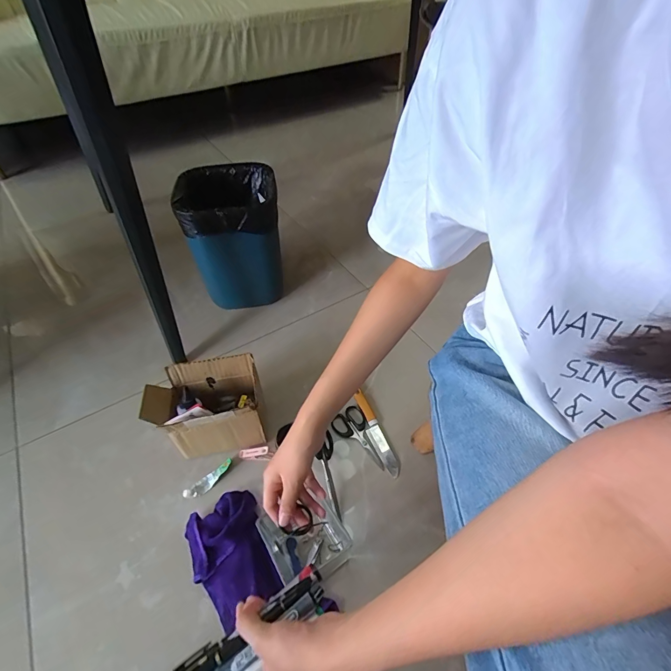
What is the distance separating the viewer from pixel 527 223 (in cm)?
22.4

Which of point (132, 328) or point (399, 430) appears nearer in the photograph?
point (399, 430)

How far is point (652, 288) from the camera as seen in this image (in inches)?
8.76

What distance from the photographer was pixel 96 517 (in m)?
0.595

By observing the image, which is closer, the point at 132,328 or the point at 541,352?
the point at 541,352

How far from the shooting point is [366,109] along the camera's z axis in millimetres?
1724

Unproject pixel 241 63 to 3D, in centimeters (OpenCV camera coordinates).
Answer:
(-35.9, -103.5, 137.5)

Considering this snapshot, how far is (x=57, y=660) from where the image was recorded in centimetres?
46.1

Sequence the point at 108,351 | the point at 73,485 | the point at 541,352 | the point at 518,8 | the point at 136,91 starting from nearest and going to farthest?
the point at 518,8 → the point at 541,352 → the point at 73,485 → the point at 108,351 → the point at 136,91

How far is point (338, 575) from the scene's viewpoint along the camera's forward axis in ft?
1.759

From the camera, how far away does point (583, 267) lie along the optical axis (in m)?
0.233

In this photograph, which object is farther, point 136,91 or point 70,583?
point 136,91

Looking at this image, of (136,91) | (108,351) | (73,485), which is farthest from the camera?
(136,91)

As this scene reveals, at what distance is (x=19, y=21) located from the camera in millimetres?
1288

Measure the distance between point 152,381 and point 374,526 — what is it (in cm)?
53.2

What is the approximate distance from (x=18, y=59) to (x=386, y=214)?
1628mm

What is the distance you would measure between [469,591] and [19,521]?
71.8 centimetres

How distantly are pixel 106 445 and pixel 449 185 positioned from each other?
2.399 feet

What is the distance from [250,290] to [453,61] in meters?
0.720

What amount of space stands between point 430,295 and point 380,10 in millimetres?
1723

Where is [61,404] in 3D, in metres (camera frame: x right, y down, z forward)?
(-0.541, 0.136, 0.714)

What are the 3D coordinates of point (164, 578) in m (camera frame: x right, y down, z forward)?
(-0.251, 0.355, 0.528)

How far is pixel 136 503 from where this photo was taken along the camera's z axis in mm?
607
